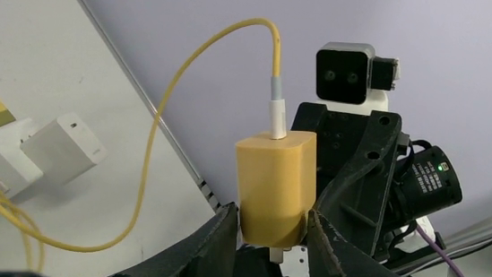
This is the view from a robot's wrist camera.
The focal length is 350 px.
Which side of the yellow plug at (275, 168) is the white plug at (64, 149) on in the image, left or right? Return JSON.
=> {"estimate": "left"}
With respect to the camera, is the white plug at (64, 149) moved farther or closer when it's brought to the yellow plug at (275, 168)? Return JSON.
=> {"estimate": "closer"}
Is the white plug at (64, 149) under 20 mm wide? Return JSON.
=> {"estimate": false}
